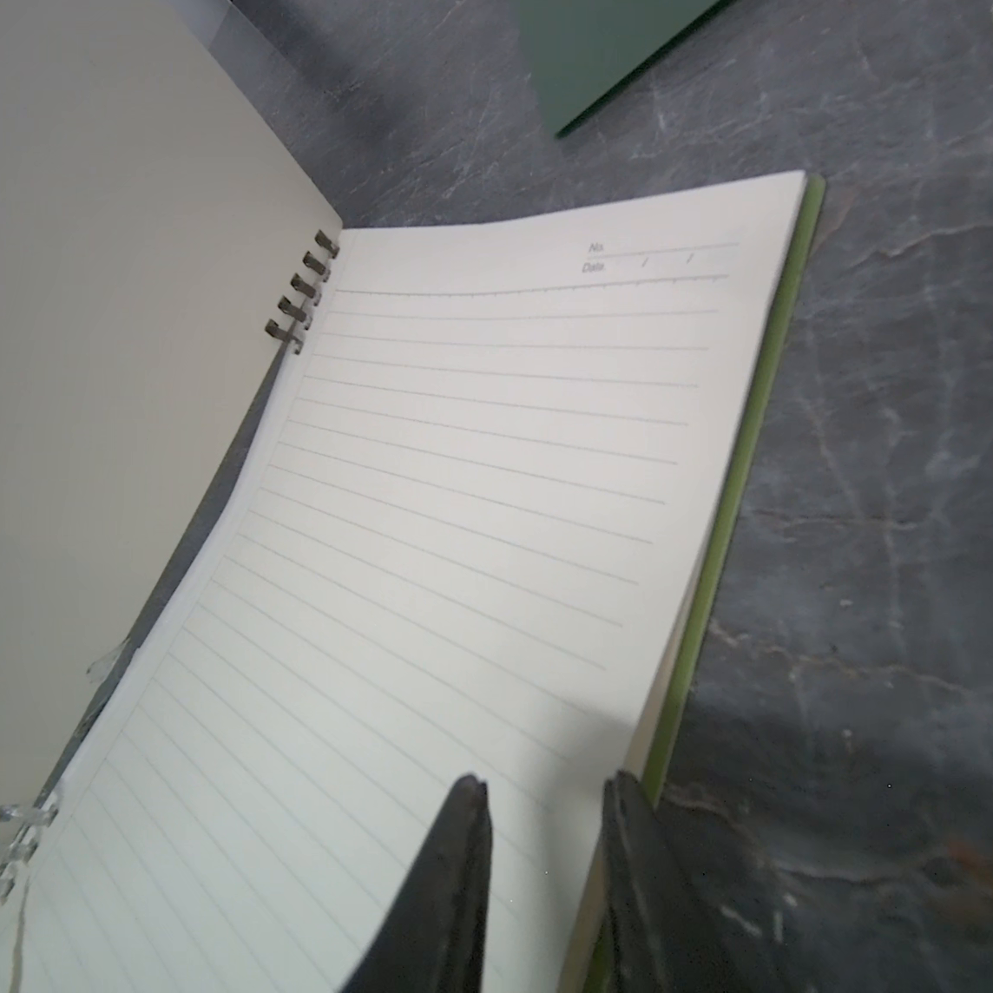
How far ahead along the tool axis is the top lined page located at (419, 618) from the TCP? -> 51 mm.
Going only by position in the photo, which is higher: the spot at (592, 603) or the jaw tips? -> The spot at (592, 603).
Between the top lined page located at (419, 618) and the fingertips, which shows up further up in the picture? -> The top lined page located at (419, 618).
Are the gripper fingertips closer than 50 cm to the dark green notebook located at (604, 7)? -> Yep.
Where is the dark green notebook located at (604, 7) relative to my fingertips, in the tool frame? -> 18 mm to the right; 131 mm up; 182 mm forward.
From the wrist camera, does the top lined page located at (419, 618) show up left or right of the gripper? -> Left.
